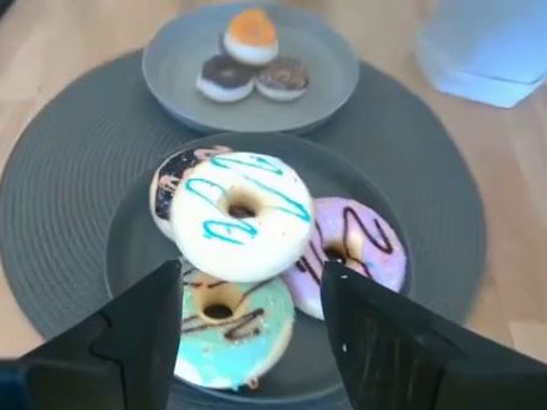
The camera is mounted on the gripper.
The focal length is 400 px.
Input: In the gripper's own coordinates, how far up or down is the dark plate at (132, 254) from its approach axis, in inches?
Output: 2.3 down
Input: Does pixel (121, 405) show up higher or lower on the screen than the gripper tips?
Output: lower
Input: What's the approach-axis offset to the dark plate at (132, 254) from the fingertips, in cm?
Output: 14.8
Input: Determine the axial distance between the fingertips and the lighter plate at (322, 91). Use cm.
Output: 29.1
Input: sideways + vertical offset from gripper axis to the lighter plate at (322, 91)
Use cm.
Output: 8.8 to the right, 4.0 up
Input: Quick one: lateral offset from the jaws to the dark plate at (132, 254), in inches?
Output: 2.6 to the left
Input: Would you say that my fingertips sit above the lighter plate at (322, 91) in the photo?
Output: no
